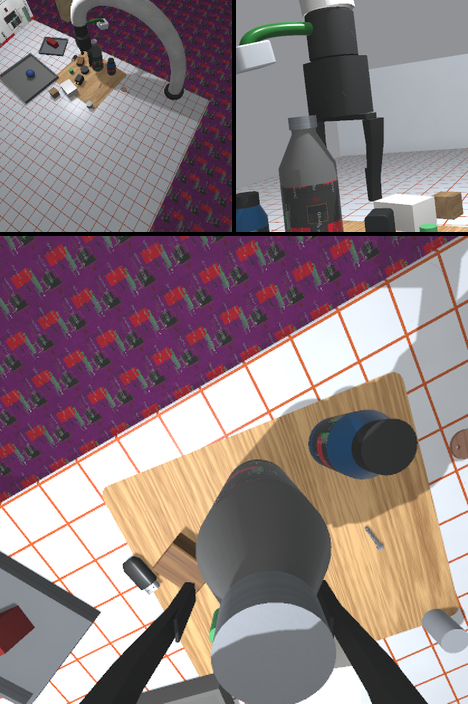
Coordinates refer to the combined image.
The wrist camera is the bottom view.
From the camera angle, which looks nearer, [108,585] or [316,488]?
[316,488]

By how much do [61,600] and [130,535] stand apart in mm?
93

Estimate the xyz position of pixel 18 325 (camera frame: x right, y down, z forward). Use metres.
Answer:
(-0.914, -0.606, 1.181)

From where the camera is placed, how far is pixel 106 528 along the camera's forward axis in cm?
24.2

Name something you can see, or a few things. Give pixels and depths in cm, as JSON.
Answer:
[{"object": "bolt", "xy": [374, 539], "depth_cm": 21.4}, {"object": "plug", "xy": [141, 574], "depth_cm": 23.1}, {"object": "cylinder", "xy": [446, 631], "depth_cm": 20.0}, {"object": "bottle", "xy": [267, 608], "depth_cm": 5.2}, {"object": "block", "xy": [180, 564], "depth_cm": 21.1}, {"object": "tray", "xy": [40, 643], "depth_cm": 26.2}]

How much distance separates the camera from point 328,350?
8.00 inches

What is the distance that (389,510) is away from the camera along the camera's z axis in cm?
21.4

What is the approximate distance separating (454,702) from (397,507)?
0.259 metres

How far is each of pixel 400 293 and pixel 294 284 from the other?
3.545 feet

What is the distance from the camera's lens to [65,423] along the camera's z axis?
1.222 metres

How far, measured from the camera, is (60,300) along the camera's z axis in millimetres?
1151

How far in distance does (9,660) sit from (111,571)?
0.513 feet

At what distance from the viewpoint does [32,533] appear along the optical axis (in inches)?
9.77

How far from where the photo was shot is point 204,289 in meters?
1.093

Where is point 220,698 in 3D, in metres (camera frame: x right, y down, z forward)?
(-0.013, 0.240, 0.236)

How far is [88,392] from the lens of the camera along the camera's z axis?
3.917 feet
